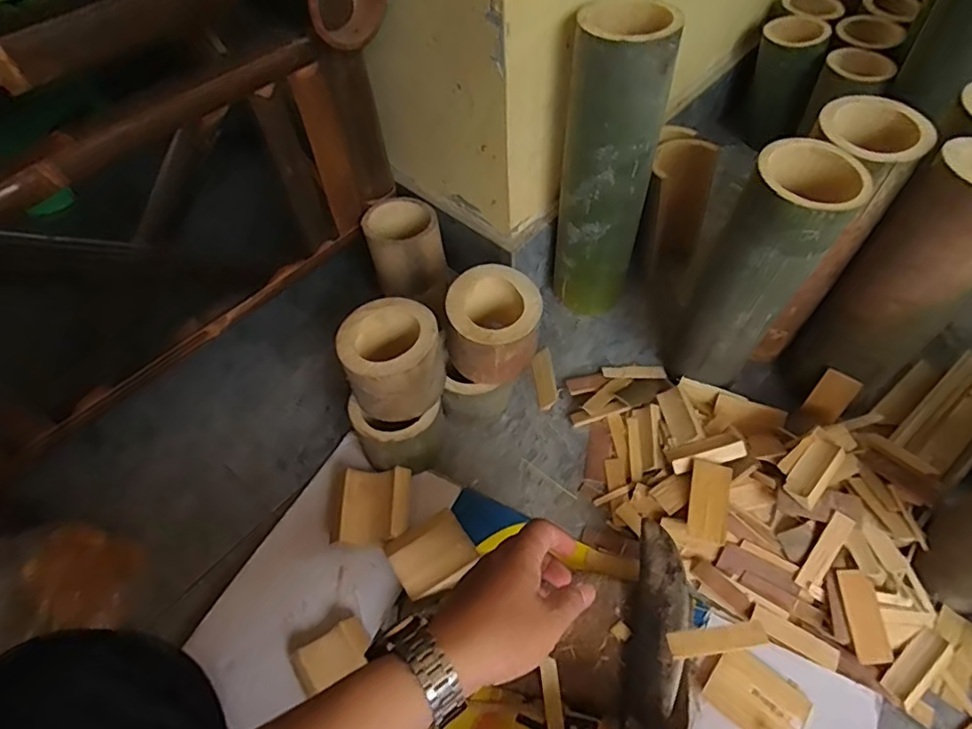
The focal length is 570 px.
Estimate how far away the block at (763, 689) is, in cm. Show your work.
Edge pixels: (714, 663), (804, 728)
Real size ≈ 9.0 cm
Size in pixels = sqrt((804 - 714)^2 + (728 - 663)^2) = 111 px
Depth = focal length * real size / size in pixels = 570 * 9.0 / 111 = 46.2 cm
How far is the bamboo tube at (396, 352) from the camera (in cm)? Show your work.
Edge pixels: (391, 297), (391, 424)
Real size ≈ 12.1 cm
Size in pixels = 424 - 297 = 127 px
Depth = focal length * real size / size in pixels = 570 * 12.1 / 127 = 54.3 cm
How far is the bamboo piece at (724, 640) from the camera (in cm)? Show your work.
Edge pixels: (668, 648), (766, 632)
Real size ≈ 7.6 cm
Size in pixels = sqrt((766 - 668)^2 + (648 - 632)^2) = 99 px
Depth = focal length * real size / size in pixels = 570 * 7.6 / 99 = 43.8 cm
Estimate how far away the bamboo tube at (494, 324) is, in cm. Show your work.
Edge pixels: (494, 263), (494, 385)
Real size ≈ 12.1 cm
Size in pixels = 385 - 263 = 122 px
Depth = focal length * real size / size in pixels = 570 * 12.1 / 122 = 56.5 cm
